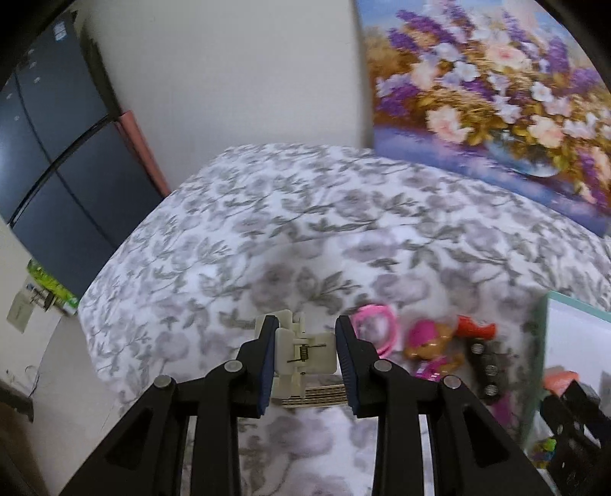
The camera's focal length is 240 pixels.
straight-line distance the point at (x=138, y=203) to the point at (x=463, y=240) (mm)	1535
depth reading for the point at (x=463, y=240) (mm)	270
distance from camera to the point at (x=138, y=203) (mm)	1130
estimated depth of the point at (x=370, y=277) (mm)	277
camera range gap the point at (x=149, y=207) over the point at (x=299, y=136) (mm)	643
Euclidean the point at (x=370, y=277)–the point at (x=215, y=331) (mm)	206
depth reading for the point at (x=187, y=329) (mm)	288
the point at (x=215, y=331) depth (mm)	277
